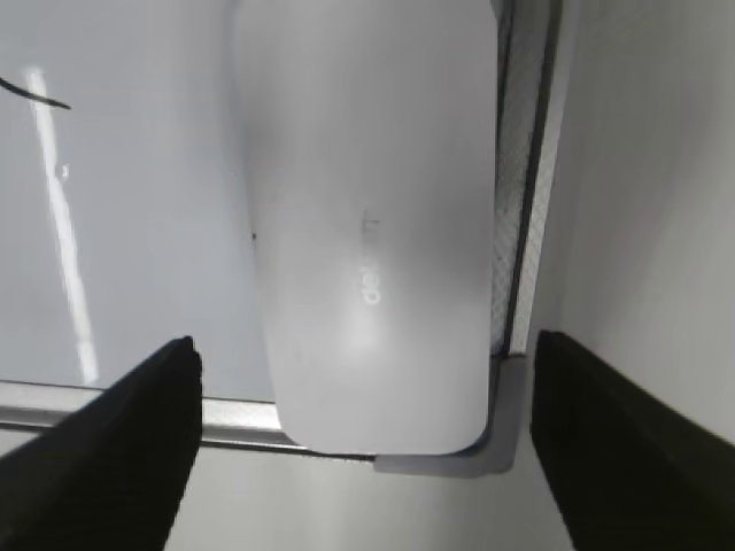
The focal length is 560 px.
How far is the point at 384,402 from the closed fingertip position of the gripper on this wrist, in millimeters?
67

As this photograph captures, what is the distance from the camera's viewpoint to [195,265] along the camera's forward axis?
0.653 ft

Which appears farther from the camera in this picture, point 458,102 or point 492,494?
point 492,494

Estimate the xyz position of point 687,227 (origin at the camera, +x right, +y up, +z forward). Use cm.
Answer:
(10.4, 0.9, 18.6)

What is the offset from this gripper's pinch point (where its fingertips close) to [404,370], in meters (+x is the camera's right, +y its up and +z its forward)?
(0.012, -0.012, 0.059)

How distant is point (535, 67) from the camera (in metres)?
0.164

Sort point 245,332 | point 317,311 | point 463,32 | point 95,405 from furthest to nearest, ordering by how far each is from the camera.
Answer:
1. point 245,332
2. point 317,311
3. point 463,32
4. point 95,405

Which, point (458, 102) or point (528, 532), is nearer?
point (458, 102)

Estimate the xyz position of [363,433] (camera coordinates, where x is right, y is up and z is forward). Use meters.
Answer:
(-0.002, -0.060, 0.188)

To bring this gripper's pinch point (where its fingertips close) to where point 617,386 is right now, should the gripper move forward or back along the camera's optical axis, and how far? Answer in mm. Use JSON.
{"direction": "back", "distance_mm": 28}

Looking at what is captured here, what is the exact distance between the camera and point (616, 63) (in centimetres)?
17.1

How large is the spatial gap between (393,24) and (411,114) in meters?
0.024

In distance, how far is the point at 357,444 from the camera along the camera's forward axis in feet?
0.622

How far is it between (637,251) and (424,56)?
99 mm

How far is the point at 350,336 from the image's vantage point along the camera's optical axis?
17.8cm

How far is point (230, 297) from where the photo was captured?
0.663ft

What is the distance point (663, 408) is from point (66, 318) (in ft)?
0.654

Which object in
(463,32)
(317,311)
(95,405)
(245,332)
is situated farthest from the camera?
(245,332)

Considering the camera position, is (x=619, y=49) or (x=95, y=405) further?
(x=619, y=49)

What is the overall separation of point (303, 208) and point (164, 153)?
5.5 cm

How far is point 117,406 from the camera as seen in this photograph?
8.9 centimetres

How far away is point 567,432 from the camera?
0.101m

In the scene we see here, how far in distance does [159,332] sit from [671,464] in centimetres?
17.9

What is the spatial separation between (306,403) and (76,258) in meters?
0.097

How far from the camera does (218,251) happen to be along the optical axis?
19.6 centimetres

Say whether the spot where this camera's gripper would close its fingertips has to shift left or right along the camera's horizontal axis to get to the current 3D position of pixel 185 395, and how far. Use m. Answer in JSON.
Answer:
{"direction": "left", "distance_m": 0.035}

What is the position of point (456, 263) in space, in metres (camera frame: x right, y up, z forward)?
(0.026, -0.003, 0.168)
